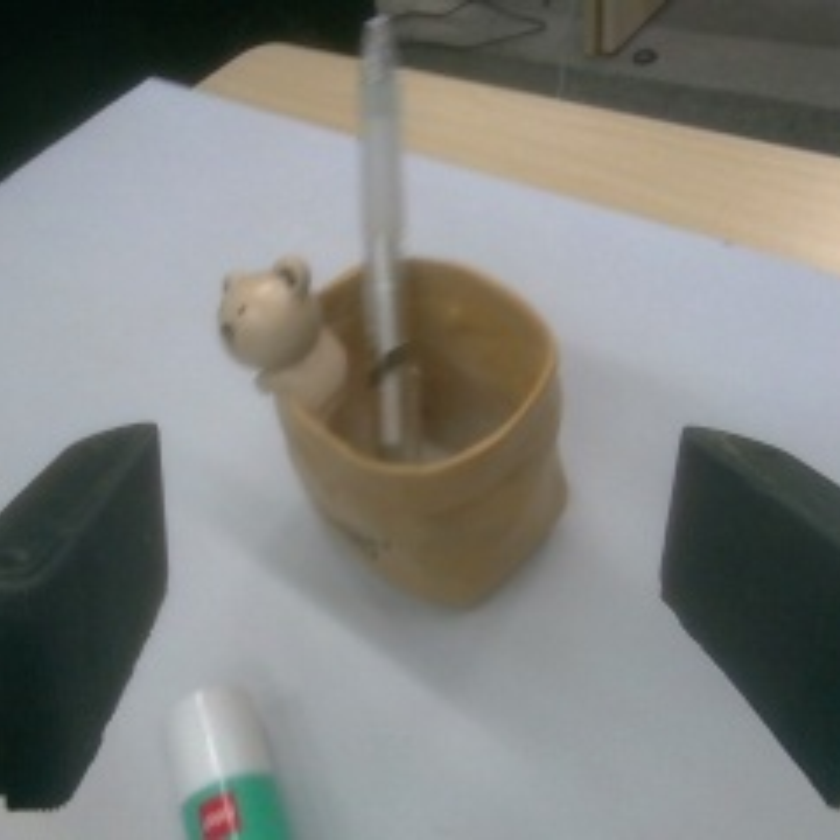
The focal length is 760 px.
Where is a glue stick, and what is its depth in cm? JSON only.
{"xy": [218, 750], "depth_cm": 19.7}
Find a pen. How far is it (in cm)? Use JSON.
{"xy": [390, 383], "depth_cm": 20.4}
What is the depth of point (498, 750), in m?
0.206
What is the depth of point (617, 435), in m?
0.259
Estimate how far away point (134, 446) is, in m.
0.090
